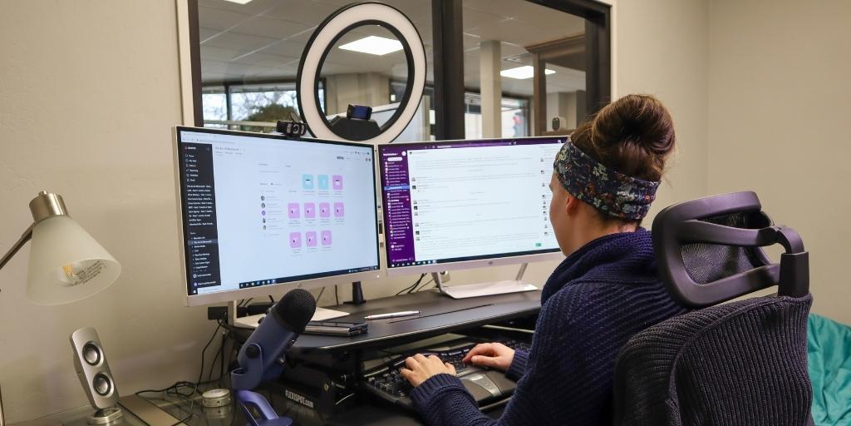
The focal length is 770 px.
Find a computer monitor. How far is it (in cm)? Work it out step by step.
Position in the image: (273, 213)
Edges: (179, 208), (377, 218)
Size in pixels = sqrt((377 - 179)^2 + (218 - 208)^2) = 198 px
True size: about 47.5 cm
Depth = focal length * true size / size in pixels = 770 * 47.5 / 198 = 184.7 cm
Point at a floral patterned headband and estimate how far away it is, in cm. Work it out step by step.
Position in the image: (603, 185)
Edges: (556, 160), (649, 209)
Size in pixels = sqrt((649 - 556)^2 + (209 - 160)^2) = 105 px
True size: about 20.0 cm
Depth = focal length * true size / size in pixels = 770 * 20.0 / 105 = 146.7 cm
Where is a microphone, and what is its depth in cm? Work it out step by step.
Position in the image: (273, 340)
Edges: (238, 389), (307, 291)
Size in pixels = sqrt((307 - 238)^2 + (389 - 291)^2) = 120 px
True size: about 21.9 cm
Depth = focal length * true size / size in pixels = 770 * 21.9 / 120 = 140.5 cm
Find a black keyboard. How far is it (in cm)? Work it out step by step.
Position in the image: (468, 376)
Edges: (362, 381), (528, 349)
Size in pixels = sqrt((528 - 362)^2 + (381 - 349)^2) = 169 px
True size: about 37.1 cm
Depth = focal length * true size / size in pixels = 770 * 37.1 / 169 = 169.0 cm
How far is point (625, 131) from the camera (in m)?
1.448
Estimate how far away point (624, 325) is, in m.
1.314
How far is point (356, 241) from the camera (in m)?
2.074
